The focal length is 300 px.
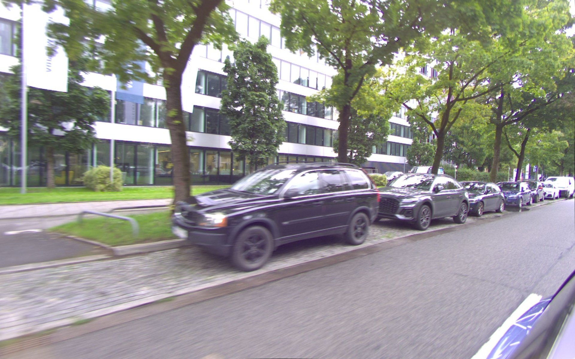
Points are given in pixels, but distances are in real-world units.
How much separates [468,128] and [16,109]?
183 ft

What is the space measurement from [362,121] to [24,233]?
29.5m

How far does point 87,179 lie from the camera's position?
698 inches

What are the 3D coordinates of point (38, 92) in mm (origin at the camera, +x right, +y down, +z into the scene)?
(-11713, -3842, 14204)

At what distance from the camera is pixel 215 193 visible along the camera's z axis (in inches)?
207

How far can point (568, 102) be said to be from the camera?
57.6 ft

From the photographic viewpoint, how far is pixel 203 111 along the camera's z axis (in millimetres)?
26356

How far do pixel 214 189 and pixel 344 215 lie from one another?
8.83 feet

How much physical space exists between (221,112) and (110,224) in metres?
19.0

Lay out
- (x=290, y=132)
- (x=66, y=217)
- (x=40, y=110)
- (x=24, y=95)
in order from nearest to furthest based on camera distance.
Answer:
(x=66, y=217)
(x=24, y=95)
(x=40, y=110)
(x=290, y=132)

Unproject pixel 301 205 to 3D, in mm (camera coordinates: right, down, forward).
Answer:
(313, 509, 5327)

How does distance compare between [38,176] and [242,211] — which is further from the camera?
[38,176]

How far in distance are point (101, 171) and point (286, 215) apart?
14.0 meters

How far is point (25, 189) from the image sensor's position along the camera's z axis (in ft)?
49.7

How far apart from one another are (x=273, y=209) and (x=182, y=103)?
140 inches

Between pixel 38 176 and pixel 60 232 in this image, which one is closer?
pixel 60 232

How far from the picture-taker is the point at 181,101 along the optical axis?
6781mm

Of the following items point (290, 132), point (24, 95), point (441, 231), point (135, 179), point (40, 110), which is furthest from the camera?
point (290, 132)

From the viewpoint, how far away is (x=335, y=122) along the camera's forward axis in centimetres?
3720

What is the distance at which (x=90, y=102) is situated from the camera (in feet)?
53.1

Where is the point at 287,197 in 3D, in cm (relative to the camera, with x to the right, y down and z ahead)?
(7, 36, 523)

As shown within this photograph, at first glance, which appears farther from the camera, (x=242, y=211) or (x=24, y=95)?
(x=24, y=95)

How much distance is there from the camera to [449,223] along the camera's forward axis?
9.88 m
